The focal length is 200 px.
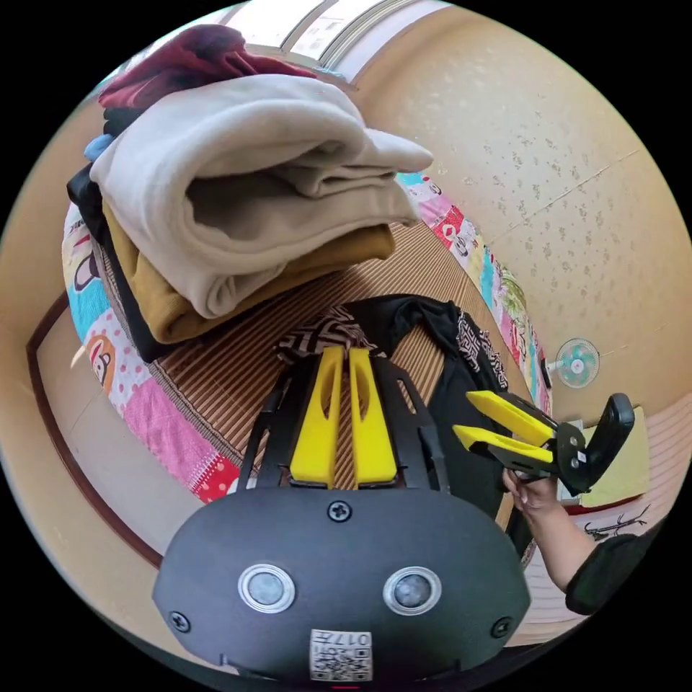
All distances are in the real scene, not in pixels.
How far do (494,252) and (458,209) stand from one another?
1.282 ft

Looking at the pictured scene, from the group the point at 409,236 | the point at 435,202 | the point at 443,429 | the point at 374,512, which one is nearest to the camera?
the point at 374,512

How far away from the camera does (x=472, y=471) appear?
39.5cm

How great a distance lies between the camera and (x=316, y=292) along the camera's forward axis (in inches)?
12.72

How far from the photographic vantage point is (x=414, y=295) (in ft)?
1.404

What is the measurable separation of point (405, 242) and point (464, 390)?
437 millimetres

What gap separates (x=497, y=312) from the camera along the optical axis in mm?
813

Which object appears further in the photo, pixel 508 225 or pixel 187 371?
pixel 508 225

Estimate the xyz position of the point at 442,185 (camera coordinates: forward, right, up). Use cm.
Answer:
(100.3, 63.3, 113.2)

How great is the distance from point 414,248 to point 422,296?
205 millimetres

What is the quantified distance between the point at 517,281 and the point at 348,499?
155.7 centimetres

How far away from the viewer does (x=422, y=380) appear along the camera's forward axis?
1.252 ft

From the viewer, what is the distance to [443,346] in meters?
0.445

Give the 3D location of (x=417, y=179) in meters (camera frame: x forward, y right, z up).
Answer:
(0.880, 0.398, 1.011)

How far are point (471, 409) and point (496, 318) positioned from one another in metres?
0.572

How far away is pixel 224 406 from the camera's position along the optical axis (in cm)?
21.0

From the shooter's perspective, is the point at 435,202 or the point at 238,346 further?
the point at 435,202

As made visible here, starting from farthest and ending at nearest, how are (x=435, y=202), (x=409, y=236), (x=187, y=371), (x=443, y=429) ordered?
(x=435, y=202), (x=409, y=236), (x=443, y=429), (x=187, y=371)

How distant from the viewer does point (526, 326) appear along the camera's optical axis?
3.480ft

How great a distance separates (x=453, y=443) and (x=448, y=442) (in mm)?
20

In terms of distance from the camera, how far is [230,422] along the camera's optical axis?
0.683ft

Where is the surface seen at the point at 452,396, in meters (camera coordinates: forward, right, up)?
(0.415, 0.231, -0.095)

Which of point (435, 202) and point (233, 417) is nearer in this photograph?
point (233, 417)
